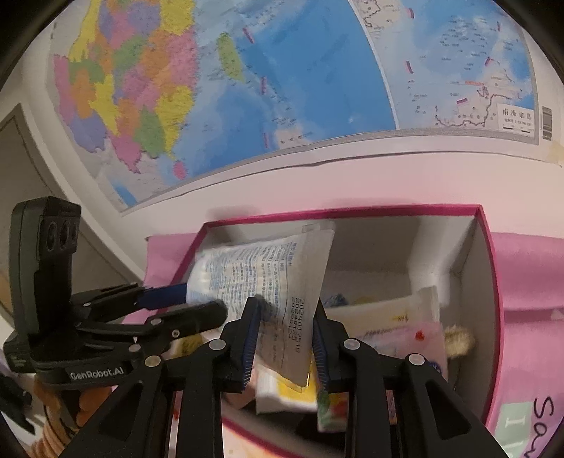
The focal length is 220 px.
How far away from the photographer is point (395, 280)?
200 mm

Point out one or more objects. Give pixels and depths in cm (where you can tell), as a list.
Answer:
- box (491,282)
- floral tissue pack (405,338): 9.0 cm

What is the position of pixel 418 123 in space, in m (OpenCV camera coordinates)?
(0.097, -0.089, 0.115)

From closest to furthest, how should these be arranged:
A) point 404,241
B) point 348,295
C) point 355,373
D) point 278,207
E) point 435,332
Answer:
point 355,373 → point 435,332 → point 404,241 → point 348,295 → point 278,207

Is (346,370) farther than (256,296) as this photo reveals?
No

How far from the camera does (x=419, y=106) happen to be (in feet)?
0.342

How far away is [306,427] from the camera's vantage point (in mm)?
115

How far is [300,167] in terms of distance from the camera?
19.7 centimetres

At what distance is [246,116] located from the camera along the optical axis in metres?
0.169

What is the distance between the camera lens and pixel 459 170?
4.79 inches

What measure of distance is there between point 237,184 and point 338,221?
0.456 feet

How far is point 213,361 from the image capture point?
2.64 inches

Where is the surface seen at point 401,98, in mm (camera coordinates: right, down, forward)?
(81, -103, 107)

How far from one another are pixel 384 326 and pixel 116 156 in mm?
496

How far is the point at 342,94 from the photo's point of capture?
0.408ft

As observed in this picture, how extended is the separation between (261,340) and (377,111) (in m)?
0.171

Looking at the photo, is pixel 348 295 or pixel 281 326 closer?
pixel 281 326

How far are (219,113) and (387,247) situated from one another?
0.661ft
